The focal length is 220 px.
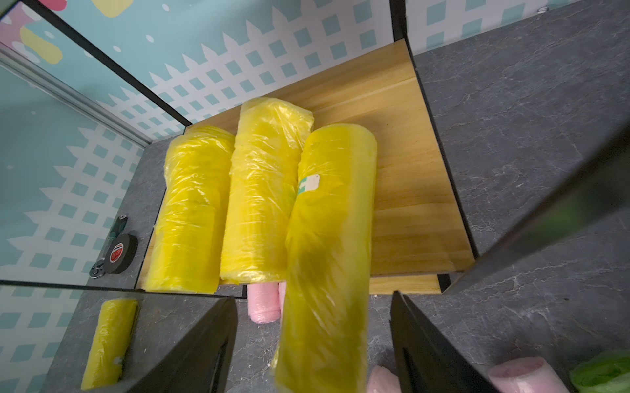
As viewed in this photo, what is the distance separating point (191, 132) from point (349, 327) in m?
0.195

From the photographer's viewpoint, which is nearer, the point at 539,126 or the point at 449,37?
the point at 539,126

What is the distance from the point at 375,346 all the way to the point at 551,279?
0.199 meters

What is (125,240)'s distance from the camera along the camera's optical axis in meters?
0.537

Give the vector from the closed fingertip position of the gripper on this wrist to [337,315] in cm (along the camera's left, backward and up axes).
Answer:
(-1.2, -0.3, -0.2)

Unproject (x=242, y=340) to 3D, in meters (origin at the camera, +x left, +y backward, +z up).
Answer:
(0.104, -0.338, -0.215)

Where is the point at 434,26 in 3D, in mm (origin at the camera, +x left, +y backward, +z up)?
(-233, -412, 286)

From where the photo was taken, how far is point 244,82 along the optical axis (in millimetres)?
550

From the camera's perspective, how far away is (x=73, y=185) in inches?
23.79

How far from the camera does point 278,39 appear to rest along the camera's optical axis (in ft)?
1.502

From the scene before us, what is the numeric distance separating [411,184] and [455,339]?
0.201 metres

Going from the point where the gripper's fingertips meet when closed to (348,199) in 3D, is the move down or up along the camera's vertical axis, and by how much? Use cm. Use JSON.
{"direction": "up", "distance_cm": 4.6}

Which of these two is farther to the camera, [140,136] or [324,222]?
[140,136]

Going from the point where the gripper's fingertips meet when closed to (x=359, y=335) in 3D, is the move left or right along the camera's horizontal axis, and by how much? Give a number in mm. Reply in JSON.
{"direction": "right", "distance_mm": 21}

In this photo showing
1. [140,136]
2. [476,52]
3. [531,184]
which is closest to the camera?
[531,184]

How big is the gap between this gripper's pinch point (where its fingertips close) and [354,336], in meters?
0.021

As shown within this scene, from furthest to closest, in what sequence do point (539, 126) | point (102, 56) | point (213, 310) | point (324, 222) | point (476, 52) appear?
point (476, 52)
point (539, 126)
point (102, 56)
point (324, 222)
point (213, 310)

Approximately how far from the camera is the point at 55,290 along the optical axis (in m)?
0.553

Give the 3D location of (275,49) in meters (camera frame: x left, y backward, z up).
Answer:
(0.074, -0.474, 0.283)

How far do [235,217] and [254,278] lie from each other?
0.128ft

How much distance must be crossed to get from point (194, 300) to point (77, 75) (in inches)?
24.77

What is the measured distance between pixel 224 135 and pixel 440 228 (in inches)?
7.51

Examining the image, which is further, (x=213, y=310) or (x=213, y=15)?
(x=213, y=15)

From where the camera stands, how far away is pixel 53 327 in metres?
0.541

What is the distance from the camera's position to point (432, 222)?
13.6 centimetres

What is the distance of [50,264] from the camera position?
548 mm

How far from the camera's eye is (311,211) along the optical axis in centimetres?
12.2
